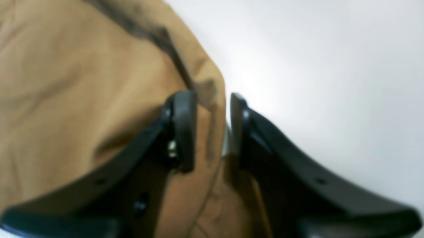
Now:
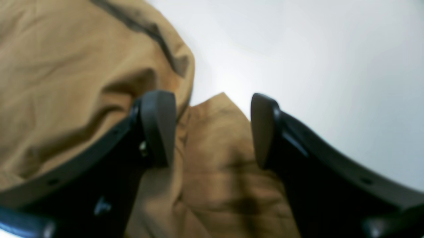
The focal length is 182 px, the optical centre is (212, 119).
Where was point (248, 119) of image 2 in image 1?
hidden
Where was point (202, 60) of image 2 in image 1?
[233, 78]
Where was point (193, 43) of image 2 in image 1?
[219, 50]
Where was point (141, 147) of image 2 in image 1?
on the gripper
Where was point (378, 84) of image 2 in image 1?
out of view
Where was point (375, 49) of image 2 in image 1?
out of view
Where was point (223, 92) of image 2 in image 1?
hidden
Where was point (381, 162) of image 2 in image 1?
out of view
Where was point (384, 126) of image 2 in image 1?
out of view
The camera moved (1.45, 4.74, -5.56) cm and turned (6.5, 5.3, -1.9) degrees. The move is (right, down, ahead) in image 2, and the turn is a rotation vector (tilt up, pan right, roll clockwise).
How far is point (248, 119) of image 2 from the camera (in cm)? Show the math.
In image 1: hidden, so can't triangulate
Estimated depth: about 17.0 cm
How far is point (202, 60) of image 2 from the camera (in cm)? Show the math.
In image 1: (233, 78)
Lens distortion: small
With the camera's turn undone = (233, 78) rotated by (-6.5, -5.3, 1.9) degrees = (217, 100)
Disparity in y = 100 - 60 = 40 px
Pixels from centre = 100 - 119 = -19 px
Depth = (focal length * move down - pixels from centre * move ahead) / disparity = (182 * 4.74 - (-19) * (-5.56)) / 40 = (862.68 - 105.64) / 40 = 757.04 / 40 = 18.9 cm
